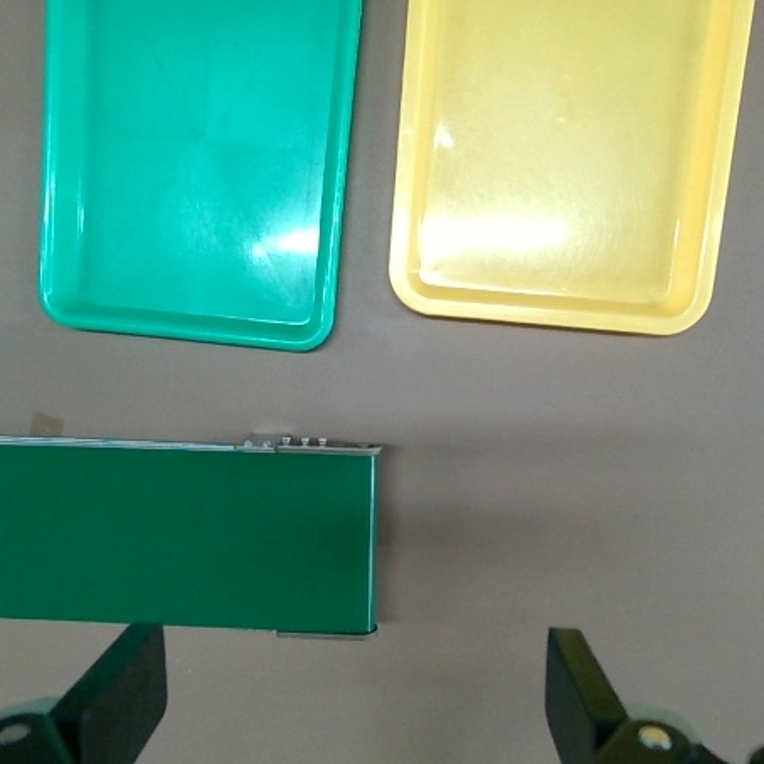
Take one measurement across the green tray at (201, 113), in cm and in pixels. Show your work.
Real size ≈ 25.1 cm
Edges: (44, 166), (344, 175)
Size in the image = √((344 − 44)² + (175 − 166)²) = 300 px
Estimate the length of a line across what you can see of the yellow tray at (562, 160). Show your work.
Real size ≈ 26.6 cm
Edges: (398, 144), (727, 169)
Size in the image = √((727 − 398)² + (169 − 144)²) = 330 px
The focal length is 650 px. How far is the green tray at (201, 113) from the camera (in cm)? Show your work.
Depth = focal length × real size ÷ size in the image = 650 × 25.1 ÷ 300 = 54.4 cm
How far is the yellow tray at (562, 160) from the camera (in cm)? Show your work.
Depth = focal length × real size ÷ size in the image = 650 × 26.6 ÷ 330 = 52.4 cm
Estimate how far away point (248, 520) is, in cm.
52.3
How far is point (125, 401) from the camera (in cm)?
58.4
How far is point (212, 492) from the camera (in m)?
0.52
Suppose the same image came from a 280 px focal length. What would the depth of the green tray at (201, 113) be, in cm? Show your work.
Depth = focal length × real size ÷ size in the image = 280 × 25.1 ÷ 300 = 23.4 cm
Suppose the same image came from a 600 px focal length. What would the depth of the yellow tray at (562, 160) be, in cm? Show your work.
Depth = focal length × real size ÷ size in the image = 600 × 26.6 ÷ 330 = 48.4 cm
